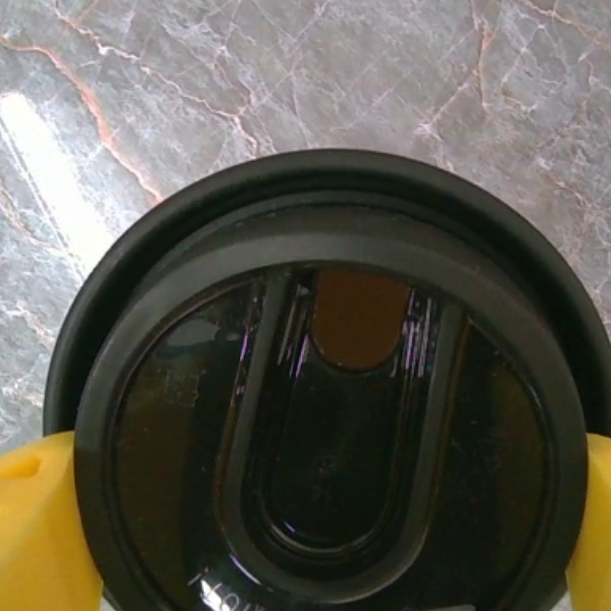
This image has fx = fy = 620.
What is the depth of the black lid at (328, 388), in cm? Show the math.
True size ≈ 7.7 cm
Edge pixels: (48, 388), (578, 388)
Apparent size = 578 - 48 = 530 px
Depth = focal length · true size / apparent size = 620 · 7.7 / 530 = 9.0 cm
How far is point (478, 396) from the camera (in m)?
0.082
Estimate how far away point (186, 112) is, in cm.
20.4
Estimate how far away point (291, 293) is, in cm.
8.2
